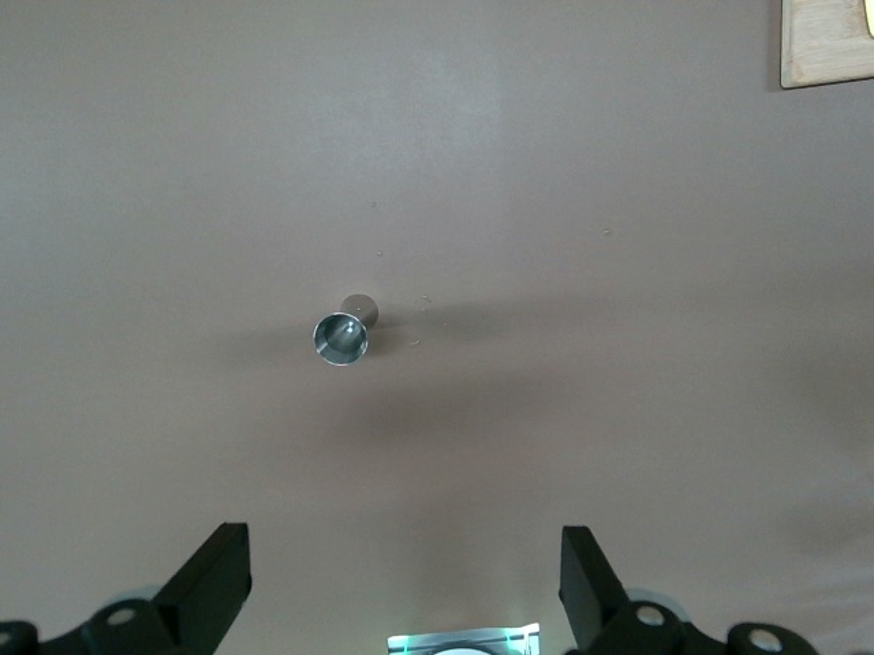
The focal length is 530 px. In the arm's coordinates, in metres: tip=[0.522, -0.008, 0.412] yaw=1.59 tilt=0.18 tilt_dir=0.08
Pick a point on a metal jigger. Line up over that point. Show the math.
Metal jigger: pixel (340, 335)
Where the gripper would land: (427, 286)
Gap right in the image: about -0.079 m
Gap up in the image: about -0.026 m
Image right, in the arm's axes = (cos(yaw), sin(yaw)) = (cos(1.59), sin(1.59)) = (-0.019, 1.000)
Image up, in the arm's axes = (-sin(yaw), cos(yaw)) = (-1.000, -0.019)
Move = gap right * image right + gap up * image up = -0.079 * (-0.019, 1.000) + (-0.026) * (-1.000, -0.019) = (0.028, -0.079) m
Goal = tip + move = (0.522, -0.008) + (0.028, -0.079) = (0.550, -0.087) m
Length of the move = sqrt(0.028^2 + (-0.079)^2) = 0.084 m
Already lined up (within 0.02 m)? 0.084 >= 0.02, so no
